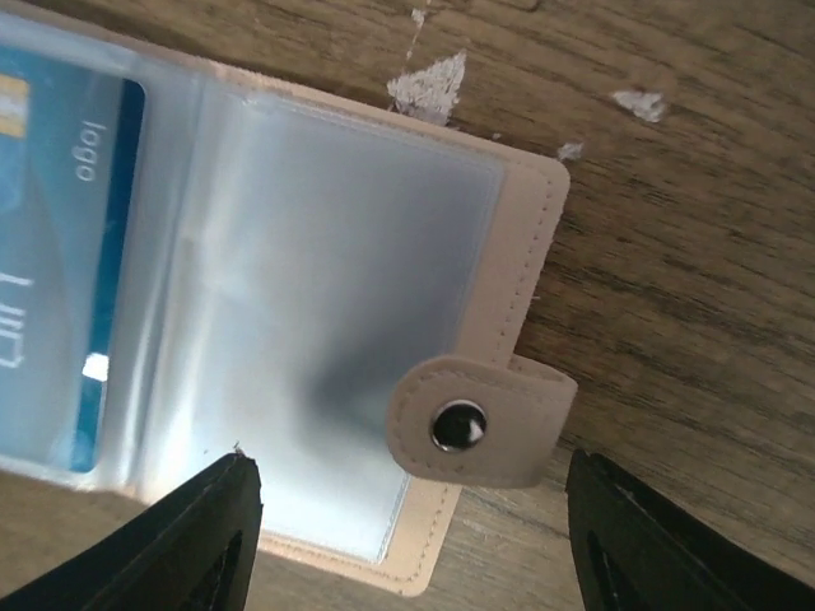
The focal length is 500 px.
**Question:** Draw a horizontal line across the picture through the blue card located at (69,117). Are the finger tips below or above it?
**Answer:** Below.

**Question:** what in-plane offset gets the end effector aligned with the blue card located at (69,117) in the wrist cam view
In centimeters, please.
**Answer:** Left by 6.8 centimeters; up by 6.4 centimeters.

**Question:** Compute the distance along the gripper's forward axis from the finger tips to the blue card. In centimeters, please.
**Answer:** About 3.0 centimeters.

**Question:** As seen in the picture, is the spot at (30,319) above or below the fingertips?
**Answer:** Above.

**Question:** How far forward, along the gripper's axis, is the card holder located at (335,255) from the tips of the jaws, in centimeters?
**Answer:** About 2.9 centimeters.

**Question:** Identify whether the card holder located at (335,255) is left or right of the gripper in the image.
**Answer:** Left.

